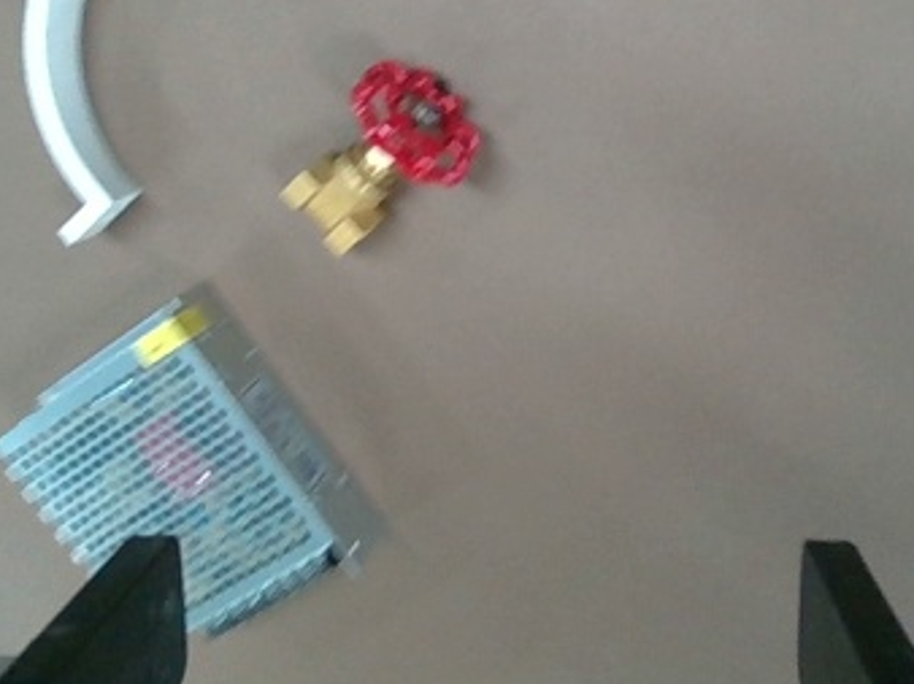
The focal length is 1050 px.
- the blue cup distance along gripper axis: blue cup not found
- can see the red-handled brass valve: yes
